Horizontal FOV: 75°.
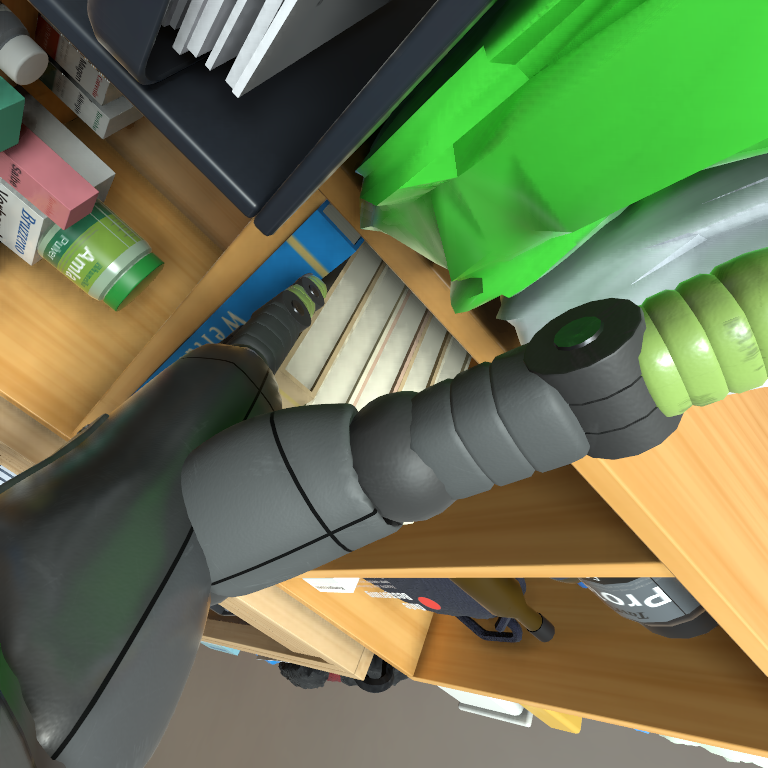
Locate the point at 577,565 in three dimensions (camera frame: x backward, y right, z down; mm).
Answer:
(-354, 137, 129)

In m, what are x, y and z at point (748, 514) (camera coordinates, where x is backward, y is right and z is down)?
(-0.377, 0.275, 0.099)

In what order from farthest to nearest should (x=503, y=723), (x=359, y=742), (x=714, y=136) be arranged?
(x=359, y=742) → (x=503, y=723) → (x=714, y=136)

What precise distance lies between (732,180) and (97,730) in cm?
16.4

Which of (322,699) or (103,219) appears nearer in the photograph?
(103,219)

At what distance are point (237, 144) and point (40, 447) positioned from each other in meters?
0.598

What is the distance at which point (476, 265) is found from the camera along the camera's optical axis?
14.0 cm

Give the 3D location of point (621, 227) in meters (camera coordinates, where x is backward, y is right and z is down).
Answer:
(-0.146, 0.070, -0.046)

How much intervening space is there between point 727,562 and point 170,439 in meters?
0.366

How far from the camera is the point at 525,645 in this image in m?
0.701

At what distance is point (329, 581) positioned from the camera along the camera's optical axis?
0.616 m

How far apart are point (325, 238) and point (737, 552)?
0.344 metres

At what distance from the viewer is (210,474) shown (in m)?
0.085

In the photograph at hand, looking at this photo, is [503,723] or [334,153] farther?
[503,723]

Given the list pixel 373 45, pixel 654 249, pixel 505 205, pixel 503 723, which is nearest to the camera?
pixel 505 205

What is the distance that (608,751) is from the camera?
56.42 inches

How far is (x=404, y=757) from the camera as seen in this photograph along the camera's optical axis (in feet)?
6.188

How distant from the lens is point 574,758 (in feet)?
4.863

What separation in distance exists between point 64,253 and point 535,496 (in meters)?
0.566

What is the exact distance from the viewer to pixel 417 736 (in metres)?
1.908

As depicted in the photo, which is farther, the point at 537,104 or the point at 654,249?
the point at 654,249

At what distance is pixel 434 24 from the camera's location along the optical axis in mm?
92

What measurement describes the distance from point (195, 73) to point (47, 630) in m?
0.142
